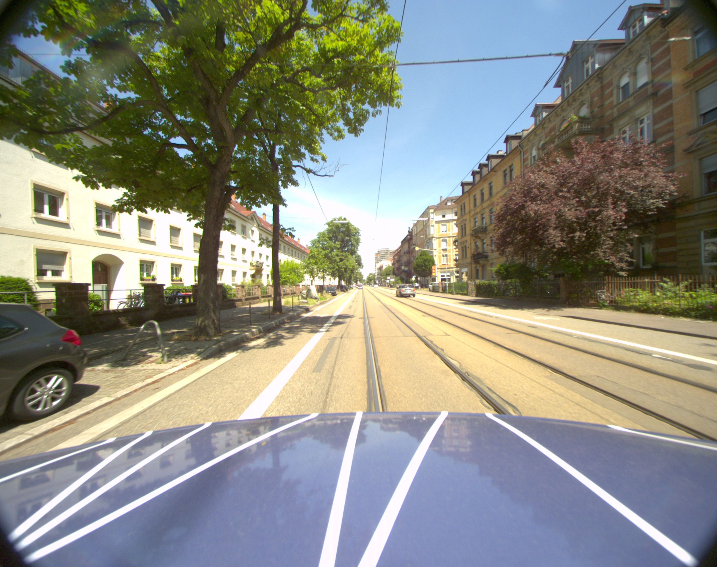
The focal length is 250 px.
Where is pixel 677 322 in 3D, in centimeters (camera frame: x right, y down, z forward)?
(1059, 121, 840)

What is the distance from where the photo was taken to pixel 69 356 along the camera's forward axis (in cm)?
357

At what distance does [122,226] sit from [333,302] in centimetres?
1633

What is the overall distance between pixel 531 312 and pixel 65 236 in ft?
79.3

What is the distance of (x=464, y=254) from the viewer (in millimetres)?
41863

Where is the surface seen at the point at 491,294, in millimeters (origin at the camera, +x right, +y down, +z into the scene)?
(11374, 740, 21733)

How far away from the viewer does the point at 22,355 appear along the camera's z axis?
303cm

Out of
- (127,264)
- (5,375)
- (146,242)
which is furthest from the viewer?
(146,242)

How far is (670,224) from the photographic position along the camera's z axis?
1398 centimetres

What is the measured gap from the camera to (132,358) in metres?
5.99

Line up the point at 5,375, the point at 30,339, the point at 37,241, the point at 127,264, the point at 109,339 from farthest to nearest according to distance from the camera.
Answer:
the point at 127,264
the point at 37,241
the point at 109,339
the point at 30,339
the point at 5,375

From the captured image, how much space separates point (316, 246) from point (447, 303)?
17.7 m

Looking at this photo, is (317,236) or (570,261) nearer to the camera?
(570,261)

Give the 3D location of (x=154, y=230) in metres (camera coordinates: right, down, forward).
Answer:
(-14.75, -3.99, 18.05)

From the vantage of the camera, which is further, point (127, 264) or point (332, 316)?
point (127, 264)

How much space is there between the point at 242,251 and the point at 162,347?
87.9ft

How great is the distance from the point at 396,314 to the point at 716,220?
16.0 meters

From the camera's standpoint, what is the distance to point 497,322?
999 centimetres

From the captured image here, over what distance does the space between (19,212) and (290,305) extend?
1335 cm

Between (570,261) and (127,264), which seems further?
(127,264)

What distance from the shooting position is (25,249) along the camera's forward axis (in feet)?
36.5

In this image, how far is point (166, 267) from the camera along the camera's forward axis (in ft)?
62.6

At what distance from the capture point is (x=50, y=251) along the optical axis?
39.5ft
